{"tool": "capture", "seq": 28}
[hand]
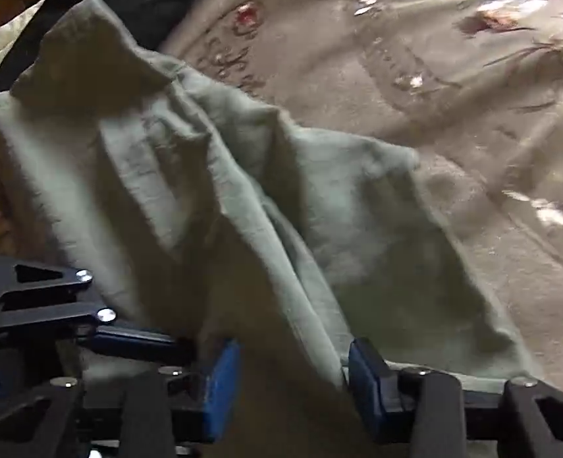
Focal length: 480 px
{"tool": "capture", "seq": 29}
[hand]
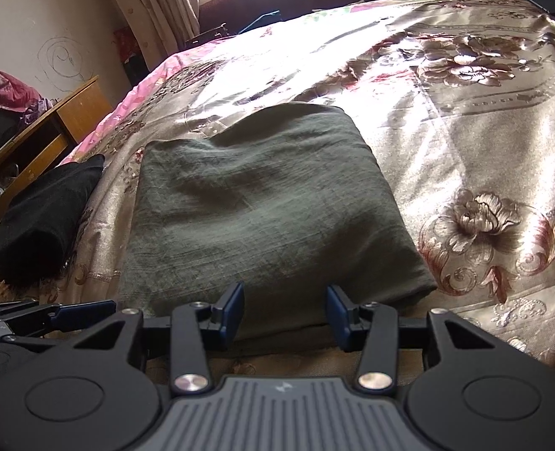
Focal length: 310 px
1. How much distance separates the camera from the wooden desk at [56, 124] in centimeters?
107.9 centimetres
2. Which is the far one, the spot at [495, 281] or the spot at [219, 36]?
the spot at [219, 36]
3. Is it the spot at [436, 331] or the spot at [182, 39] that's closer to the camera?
the spot at [436, 331]
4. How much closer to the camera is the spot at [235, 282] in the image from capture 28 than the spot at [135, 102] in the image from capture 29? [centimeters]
71.7 centimetres
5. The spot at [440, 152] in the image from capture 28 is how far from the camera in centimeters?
22.2 centimetres
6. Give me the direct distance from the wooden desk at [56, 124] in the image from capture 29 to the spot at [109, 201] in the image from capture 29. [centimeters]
114.5 centimetres
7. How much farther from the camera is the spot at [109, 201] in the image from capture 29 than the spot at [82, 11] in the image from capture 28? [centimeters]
4.7 centimetres
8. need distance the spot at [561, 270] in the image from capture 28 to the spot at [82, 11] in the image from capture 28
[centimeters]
32.6 centimetres
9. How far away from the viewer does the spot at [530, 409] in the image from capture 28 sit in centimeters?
7.3 centimetres
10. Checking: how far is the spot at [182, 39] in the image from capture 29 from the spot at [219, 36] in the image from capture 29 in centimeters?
39.2 centimetres
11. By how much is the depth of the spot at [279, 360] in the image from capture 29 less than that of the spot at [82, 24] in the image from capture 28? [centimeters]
14.2 centimetres
